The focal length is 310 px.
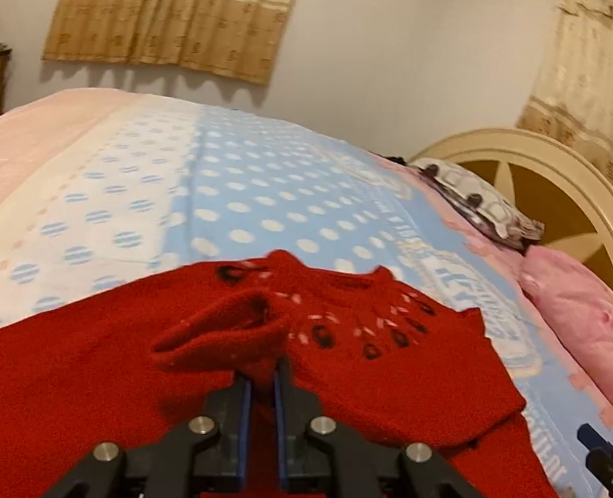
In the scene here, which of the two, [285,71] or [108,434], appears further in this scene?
[285,71]

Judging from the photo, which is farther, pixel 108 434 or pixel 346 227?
pixel 346 227

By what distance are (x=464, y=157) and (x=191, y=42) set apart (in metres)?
1.691

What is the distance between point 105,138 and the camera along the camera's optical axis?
0.481 metres

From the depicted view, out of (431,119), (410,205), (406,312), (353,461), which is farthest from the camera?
(431,119)

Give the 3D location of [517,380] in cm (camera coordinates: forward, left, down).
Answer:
(34.9, -32.1, 17.6)

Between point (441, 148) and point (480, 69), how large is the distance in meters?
0.596

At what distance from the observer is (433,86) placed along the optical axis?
1.775 meters

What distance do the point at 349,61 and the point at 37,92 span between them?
2.143 meters

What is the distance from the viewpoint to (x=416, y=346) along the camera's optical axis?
1.009 feet

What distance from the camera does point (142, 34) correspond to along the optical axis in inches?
52.19

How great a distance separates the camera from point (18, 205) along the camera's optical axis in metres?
0.245

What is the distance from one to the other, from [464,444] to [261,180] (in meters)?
0.496

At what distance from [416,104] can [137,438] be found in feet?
7.565

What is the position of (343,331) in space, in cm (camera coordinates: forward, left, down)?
(29.1, -3.7, 7.9)

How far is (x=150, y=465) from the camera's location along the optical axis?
5.4cm

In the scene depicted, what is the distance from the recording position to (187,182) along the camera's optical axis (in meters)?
0.429

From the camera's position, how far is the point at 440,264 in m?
0.548

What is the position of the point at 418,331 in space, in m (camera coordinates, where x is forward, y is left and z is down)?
(0.333, -0.132, 0.092)

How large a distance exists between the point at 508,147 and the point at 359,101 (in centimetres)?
116.5

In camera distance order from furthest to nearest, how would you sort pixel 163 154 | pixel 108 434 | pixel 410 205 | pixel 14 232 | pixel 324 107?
1. pixel 324 107
2. pixel 410 205
3. pixel 163 154
4. pixel 14 232
5. pixel 108 434

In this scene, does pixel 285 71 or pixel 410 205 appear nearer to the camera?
pixel 410 205

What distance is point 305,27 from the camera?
1.662m
